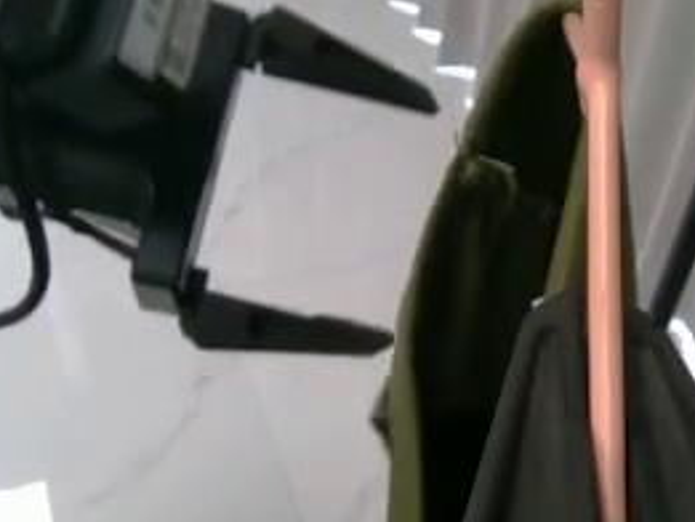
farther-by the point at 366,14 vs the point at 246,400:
1.16 metres
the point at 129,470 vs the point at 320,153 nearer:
the point at 129,470
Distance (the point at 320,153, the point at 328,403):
0.80 metres
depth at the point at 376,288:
1.85 metres
